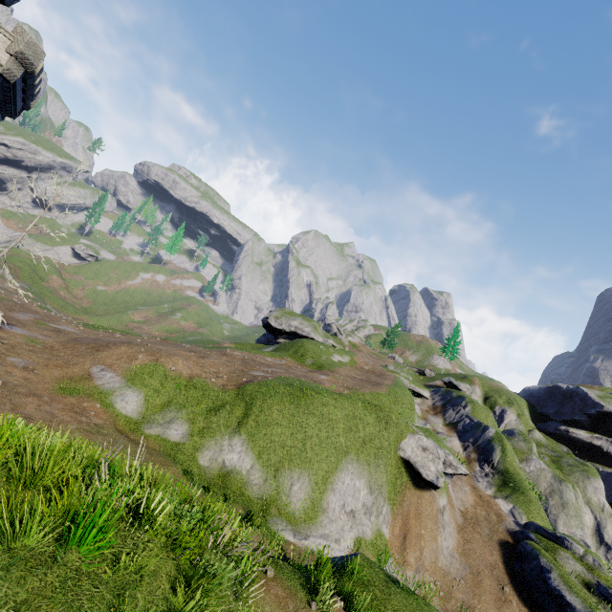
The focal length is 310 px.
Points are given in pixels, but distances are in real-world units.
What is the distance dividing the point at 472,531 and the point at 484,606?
4716mm

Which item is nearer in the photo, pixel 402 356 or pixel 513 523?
pixel 513 523

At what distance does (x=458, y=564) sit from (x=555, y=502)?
24.1m

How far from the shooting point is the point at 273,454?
1742 centimetres

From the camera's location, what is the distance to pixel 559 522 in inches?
1241

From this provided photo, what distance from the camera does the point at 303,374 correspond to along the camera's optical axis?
91.2 feet

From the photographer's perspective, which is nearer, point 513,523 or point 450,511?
point 450,511

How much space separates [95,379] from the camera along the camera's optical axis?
1702 centimetres

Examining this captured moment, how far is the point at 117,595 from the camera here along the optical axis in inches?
182

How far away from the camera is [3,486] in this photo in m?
5.35

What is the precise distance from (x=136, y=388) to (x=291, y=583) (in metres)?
14.0

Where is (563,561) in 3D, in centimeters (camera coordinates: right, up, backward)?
(1550, -1539, -1841)

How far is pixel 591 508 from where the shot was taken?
33.3 metres

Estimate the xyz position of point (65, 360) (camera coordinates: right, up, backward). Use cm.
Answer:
(-1375, -309, -1750)

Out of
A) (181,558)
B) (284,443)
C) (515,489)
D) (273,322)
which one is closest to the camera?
(181,558)

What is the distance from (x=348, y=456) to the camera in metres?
18.9

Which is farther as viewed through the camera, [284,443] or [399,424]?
[399,424]

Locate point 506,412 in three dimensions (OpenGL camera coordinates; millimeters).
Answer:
(30443, -16202, -46500)

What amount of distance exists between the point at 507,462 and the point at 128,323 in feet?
243

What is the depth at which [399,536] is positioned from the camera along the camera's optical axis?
59.1 ft

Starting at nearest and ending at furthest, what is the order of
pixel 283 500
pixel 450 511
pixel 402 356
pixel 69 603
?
pixel 69 603
pixel 283 500
pixel 450 511
pixel 402 356

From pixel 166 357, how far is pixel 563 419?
54.9 m

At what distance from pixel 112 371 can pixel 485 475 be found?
1221 inches
